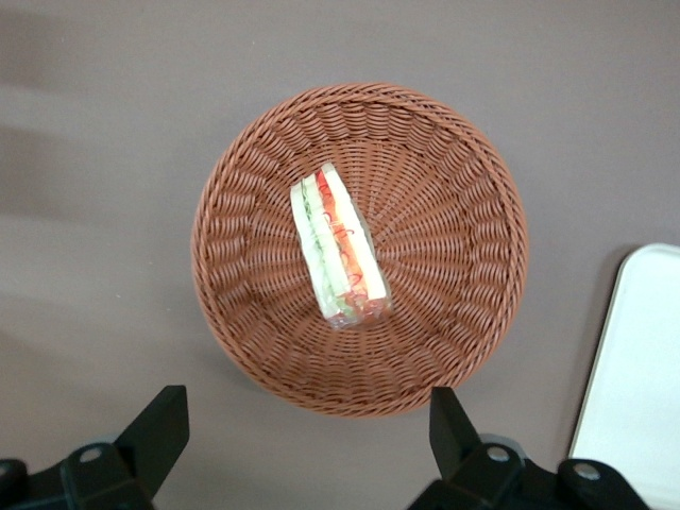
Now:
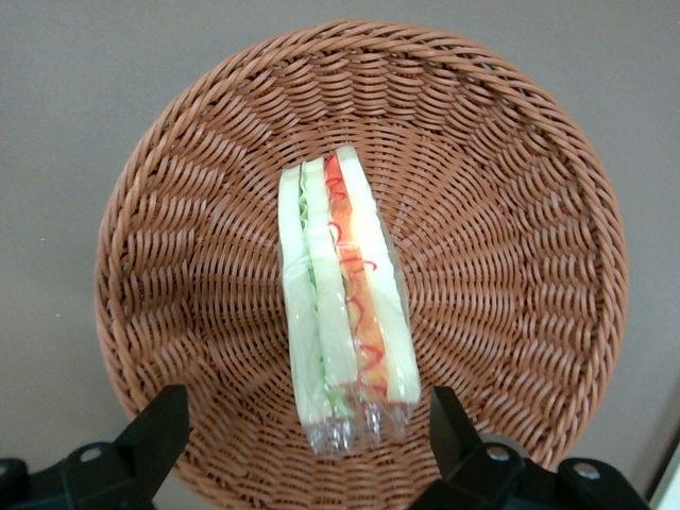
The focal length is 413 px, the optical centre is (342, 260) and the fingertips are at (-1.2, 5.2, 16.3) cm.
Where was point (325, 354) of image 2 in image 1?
[332, 283]
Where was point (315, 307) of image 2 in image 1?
[322, 261]
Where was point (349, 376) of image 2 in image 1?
[345, 290]
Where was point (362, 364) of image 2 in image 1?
[352, 283]
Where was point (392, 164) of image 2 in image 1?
[360, 167]
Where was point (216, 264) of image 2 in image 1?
[261, 255]
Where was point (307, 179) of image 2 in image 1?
[306, 189]
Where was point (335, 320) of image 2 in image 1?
[334, 265]
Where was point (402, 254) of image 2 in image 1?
[378, 224]
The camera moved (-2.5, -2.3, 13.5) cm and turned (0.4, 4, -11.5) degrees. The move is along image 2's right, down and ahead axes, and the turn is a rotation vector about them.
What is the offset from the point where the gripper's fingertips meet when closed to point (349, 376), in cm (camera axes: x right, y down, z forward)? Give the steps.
Match in image 1: (345, 290)
Lens distortion: small
With the camera's turn undone = (345, 290) rotated by (-0.4, -4, 11.5) degrees = (310, 290)
Disparity in y = 290 − 376 = -86 px
Pixels from centre = 290 − 260 = 30 px
Depth = (focal length × move down − pixels from centre × move ahead) ÷ disparity = (413 × (-2.3) − 30 × 13.5) ÷ (-86) = (-949.9 − 405) ÷ (-86) = -1354.9 ÷ (-86) = 15.8 cm
Right of the camera = (x − centre x) × depth ÷ focal length = (349 − 342) × 15.8 ÷ 413 = 0.3 cm
Down from the camera = (y − centre y) × depth ÷ focal length = (376 − 260) × 15.8 ÷ 413 = 4.4 cm
Offset = (right, down, depth) − fingertips = (0.3, 4.4, 15.8) − (-1.2, 5.2, 16.3) = (1.5, -0.8, -0.5) cm
Between the fingers? yes
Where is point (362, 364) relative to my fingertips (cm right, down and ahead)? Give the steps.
Match in image 1: (352, 283)
Lens distortion: small
With the camera's turn undone = (352, 283) rotated by (-0.4, -4, 11.5) degrees = (318, 285)
Disparity in y = 285 − 364 = -79 px
Pixels from centre = 285 − 260 = 25 px
Depth = (focal length × move down − pixels from centre × move ahead) ÷ disparity = (413 × (-2.3) − 25 × 13.5) ÷ (-79) = (-949.9 − 337.5) ÷ (-79) = -1287.4 ÷ (-79) = 16.3 cm
Right of the camera = (x − centre x) × depth ÷ focal length = (362 − 342) × 16.3 ÷ 413 = 0.8 cm
Down from the camera = (y − centre y) × depth ÷ focal length = (364 − 260) × 16.3 ÷ 413 = 4.1 cm
Offset = (right, down, depth) − fingertips = (0.8, 4.1, 16.3) − (-1.2, 5.2, 16.3) = (2.0, -1.1, 0.0) cm
Between the fingers? maybe
